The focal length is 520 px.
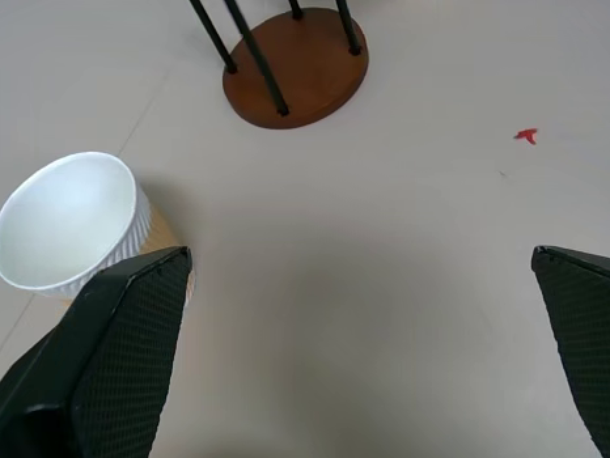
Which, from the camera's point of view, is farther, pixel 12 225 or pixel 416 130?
pixel 416 130

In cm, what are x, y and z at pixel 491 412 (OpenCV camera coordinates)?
(8.3, 8.2, 22.9)

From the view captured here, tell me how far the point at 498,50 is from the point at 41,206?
0.28m

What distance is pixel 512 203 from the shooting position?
274 mm

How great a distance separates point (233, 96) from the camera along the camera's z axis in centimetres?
35.9

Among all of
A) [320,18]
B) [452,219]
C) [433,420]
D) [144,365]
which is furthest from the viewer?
[320,18]

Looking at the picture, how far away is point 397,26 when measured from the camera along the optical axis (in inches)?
14.15

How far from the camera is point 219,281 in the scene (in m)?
0.30

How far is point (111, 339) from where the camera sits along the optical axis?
2.70 inches

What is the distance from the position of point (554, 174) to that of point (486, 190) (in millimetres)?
36

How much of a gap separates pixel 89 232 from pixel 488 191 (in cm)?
21.2

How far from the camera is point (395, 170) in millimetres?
303

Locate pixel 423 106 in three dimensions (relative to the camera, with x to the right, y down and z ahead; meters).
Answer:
(0.074, -0.076, 0.320)

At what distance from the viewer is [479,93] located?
31.3 centimetres

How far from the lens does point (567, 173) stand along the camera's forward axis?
0.897 feet

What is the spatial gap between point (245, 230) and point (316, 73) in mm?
121

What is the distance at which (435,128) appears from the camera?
0.31m

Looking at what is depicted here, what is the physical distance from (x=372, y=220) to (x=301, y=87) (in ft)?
0.37

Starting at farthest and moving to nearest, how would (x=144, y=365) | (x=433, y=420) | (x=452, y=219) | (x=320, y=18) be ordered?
(x=320, y=18) → (x=452, y=219) → (x=433, y=420) → (x=144, y=365)

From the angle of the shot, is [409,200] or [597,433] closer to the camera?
[597,433]

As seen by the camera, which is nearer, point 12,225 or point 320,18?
point 12,225

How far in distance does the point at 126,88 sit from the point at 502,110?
0.28 meters

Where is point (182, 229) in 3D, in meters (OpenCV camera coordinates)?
(-0.076, 0.000, 0.324)
